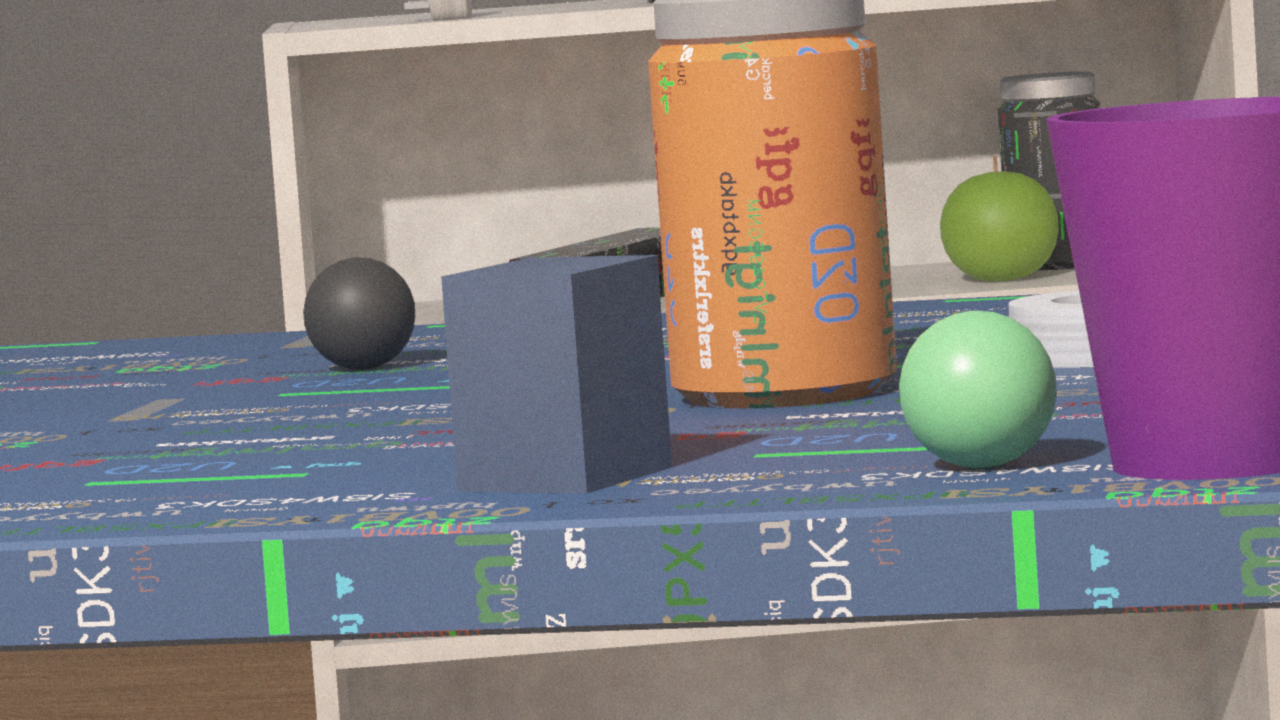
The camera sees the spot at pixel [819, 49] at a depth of 1339 mm.
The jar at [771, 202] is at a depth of 1339 mm.
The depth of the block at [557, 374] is 1193 mm.
